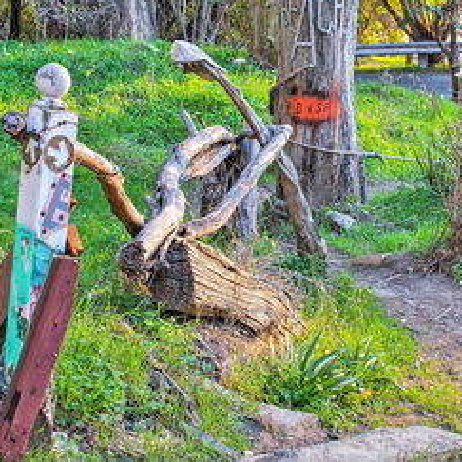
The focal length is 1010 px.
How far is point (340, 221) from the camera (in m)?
8.320
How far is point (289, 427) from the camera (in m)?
4.340
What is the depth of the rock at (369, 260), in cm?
716.2
